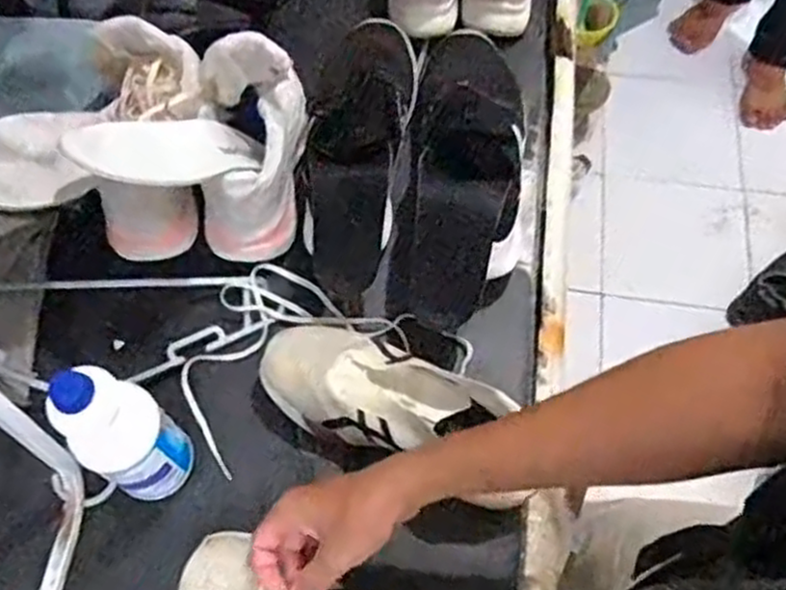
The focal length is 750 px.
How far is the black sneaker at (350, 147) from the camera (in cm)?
75.0
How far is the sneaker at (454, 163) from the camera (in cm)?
74.0
